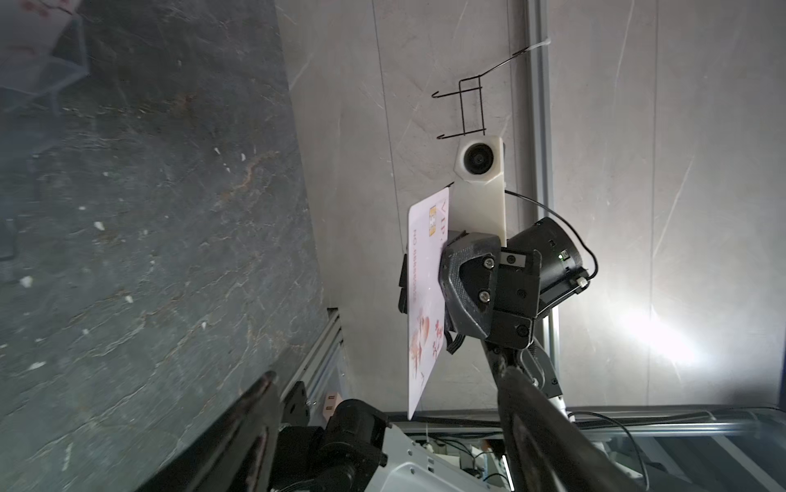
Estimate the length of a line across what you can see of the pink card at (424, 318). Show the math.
True span ≈ 8.3 cm
Opposite edges: (422, 392), (428, 197)
Span in pixels = sqrt((428 - 422)^2 + (392 - 197)^2) = 195 px
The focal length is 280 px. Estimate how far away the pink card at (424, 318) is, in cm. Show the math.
Distance from the camera = focal length * true span / span in pixels = 280 * 8.3 / 195 = 11.9 cm
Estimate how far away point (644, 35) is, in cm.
49.9
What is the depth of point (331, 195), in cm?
62.2
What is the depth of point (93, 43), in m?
0.210
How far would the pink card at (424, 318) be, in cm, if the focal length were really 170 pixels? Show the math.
Distance from the camera = focal length * true span / span in pixels = 170 * 8.3 / 195 = 7.2 cm
